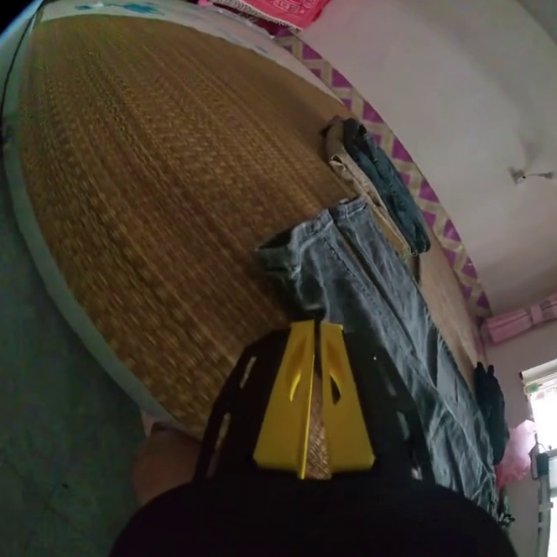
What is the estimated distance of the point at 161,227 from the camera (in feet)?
0.495

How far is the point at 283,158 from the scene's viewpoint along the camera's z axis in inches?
13.60

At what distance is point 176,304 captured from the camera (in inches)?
5.24

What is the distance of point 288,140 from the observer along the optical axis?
40.3 cm

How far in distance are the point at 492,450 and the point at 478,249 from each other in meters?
1.663

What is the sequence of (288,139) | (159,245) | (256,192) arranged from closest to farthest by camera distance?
1. (159,245)
2. (256,192)
3. (288,139)

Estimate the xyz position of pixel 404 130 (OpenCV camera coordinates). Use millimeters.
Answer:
(902, -1199, 1499)

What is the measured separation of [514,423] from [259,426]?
1.995m

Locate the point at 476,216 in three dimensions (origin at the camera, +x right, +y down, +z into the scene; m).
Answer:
(1.580, -0.591, 1.484)

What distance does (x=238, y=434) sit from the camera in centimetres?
6.3

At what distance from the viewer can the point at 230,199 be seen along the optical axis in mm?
213

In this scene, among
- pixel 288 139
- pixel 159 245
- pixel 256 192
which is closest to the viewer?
pixel 159 245

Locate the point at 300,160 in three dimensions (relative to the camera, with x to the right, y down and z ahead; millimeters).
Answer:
(32, -205, 388)

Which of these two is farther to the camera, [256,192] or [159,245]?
[256,192]

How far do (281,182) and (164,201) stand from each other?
6.91 inches

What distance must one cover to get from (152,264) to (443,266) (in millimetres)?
1538

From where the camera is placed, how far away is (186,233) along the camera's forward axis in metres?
0.163

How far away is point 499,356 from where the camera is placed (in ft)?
4.307

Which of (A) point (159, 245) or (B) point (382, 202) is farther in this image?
(B) point (382, 202)

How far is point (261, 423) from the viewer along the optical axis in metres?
0.066

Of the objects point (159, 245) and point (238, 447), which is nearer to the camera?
point (238, 447)

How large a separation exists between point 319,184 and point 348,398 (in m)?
0.378

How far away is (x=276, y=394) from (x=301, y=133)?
1.762ft
